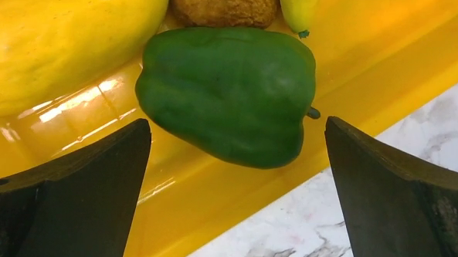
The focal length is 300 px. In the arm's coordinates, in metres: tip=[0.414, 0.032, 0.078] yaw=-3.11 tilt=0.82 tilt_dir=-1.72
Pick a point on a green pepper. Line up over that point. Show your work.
Green pepper: at (230, 89)
Going straight down, the gripper lands at: (236, 125)
Error right in the picture: about -0.004 m
Error up in the picture: about 0.018 m
Picture right, in the arm's axes = (cos(yaw), sin(yaw)) = (cos(-3.11), sin(-3.11)) = (-1.000, -0.032)
Picture up, in the arm's axes = (-sin(yaw), cos(yaw)) = (0.032, -1.000)
Move = error right * picture right + error up * picture up = -0.004 * (-1.000, -0.032) + 0.018 * (0.032, -1.000) = (0.005, -0.018) m
New position = tip + move = (0.414, 0.032) + (0.005, -0.018) = (0.419, 0.014) m
Length of the move = sqrt(0.005^2 + (-0.018)^2) = 0.019 m
Lined up before the move (within 0.02 m)? 0.019 < 0.02, so yes
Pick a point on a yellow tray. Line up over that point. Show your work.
Yellow tray: at (404, 26)
Going straight down, the gripper lands at: (236, 125)
Error right in the picture: about 0.137 m
Error up in the picture: about 0.057 m
Picture right, in the arm's axes = (cos(yaw), sin(yaw)) = (cos(-3.11), sin(-3.11)) = (-1.000, -0.032)
Picture up, in the arm's axes = (-sin(yaw), cos(yaw)) = (0.032, -1.000)
Move = error right * picture right + error up * picture up = 0.137 * (-1.000, -0.032) + 0.057 * (0.032, -1.000) = (-0.135, -0.061) m
New position = tip + move = (0.414, 0.032) + (-0.135, -0.061) = (0.279, -0.029) m
Length of the move = sqrt((-0.135)^2 + (-0.061)^2) = 0.148 m
Lined up before the move (within 0.02 m)? 0.148 >= 0.02, so no
